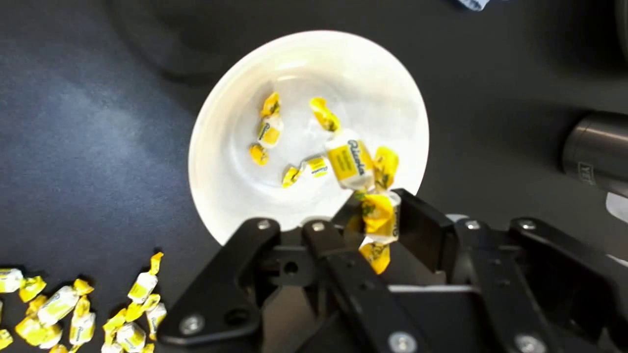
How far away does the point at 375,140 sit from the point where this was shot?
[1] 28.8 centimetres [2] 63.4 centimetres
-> [1] 28.8 centimetres
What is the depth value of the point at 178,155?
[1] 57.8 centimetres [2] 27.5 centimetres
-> [2] 27.5 centimetres
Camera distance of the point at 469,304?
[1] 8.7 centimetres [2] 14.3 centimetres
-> [1] 8.7 centimetres
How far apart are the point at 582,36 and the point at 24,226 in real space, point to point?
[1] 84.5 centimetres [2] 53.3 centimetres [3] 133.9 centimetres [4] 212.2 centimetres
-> [2] 53.3 centimetres
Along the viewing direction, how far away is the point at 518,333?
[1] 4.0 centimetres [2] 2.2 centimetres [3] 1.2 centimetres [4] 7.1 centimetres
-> [4] 7.1 centimetres
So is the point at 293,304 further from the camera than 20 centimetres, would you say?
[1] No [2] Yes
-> [1] No
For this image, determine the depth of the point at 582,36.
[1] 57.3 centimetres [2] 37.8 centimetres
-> [2] 37.8 centimetres
